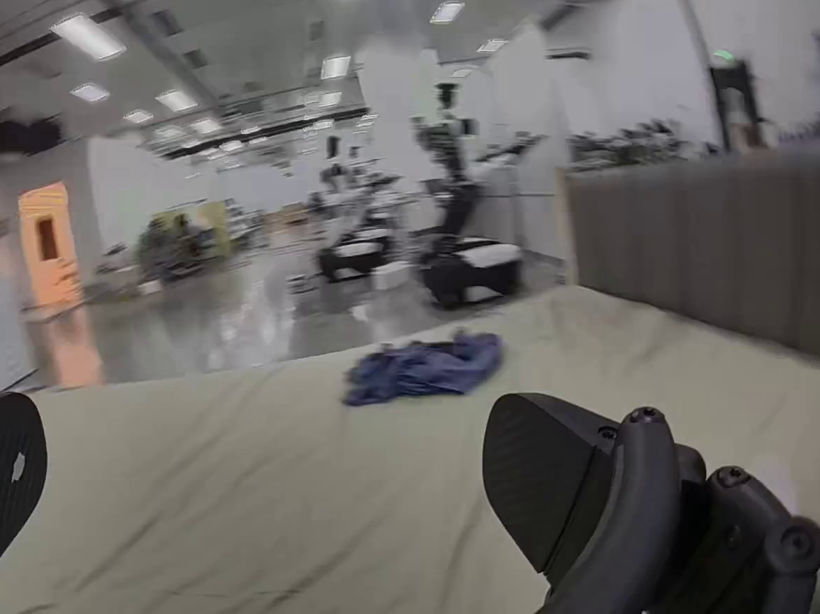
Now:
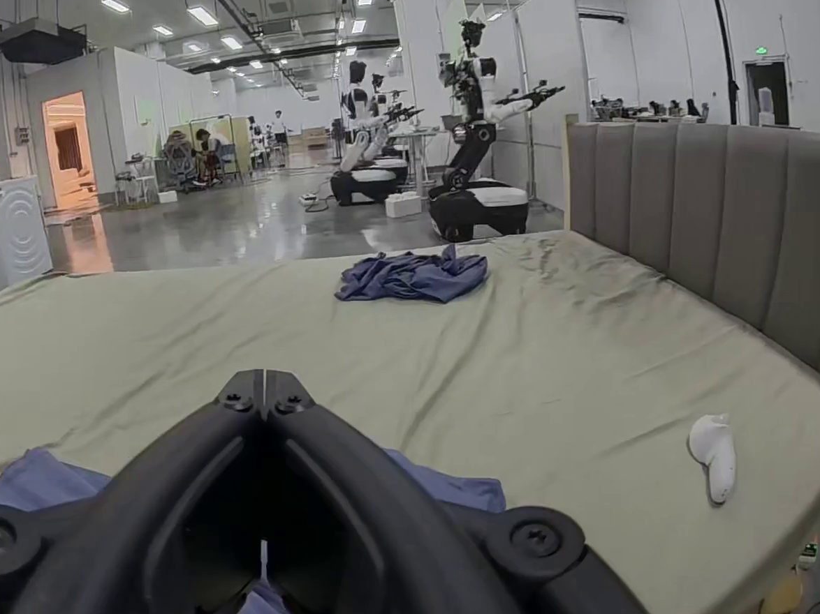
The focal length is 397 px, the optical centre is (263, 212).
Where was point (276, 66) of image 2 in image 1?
[251, 146]
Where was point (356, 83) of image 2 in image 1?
[334, 157]
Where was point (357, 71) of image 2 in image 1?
[334, 145]
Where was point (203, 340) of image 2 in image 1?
[203, 467]
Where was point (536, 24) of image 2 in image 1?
[507, 74]
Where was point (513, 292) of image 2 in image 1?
[533, 369]
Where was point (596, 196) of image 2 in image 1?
[602, 248]
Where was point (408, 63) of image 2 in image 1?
[381, 130]
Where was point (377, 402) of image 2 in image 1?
[410, 529]
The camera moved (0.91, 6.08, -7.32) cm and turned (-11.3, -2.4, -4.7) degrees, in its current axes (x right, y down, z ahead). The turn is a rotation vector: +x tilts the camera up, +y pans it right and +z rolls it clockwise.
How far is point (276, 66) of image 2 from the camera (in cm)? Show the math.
In image 1: (251, 146)
Lens distortion: small
With the camera's turn undone = (251, 146) rotated by (11.3, 2.4, 4.7) degrees = (277, 62)
Parallax in y = 62 − 66 = -4 px, too small to triangulate
Depth by eye ≈ 768.8 cm
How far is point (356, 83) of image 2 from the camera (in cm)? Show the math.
In image 1: (334, 157)
Lens distortion: small
With the camera's turn undone = (334, 157) rotated by (11.3, 2.4, 4.7) degrees = (363, 80)
Parallax in x = 363 − 356 = 7 px, too small to triangulate
Depth by eye ≈ 411.7 cm
